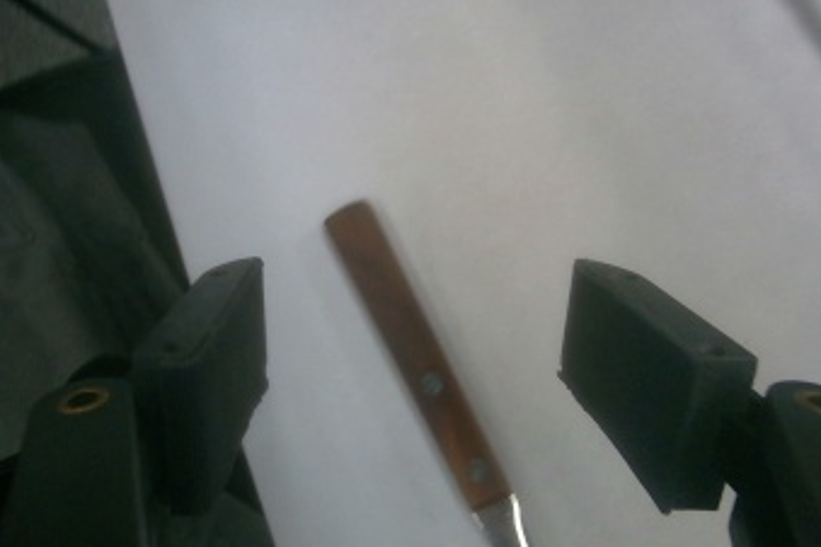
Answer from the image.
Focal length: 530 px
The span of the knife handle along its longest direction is 10 cm.
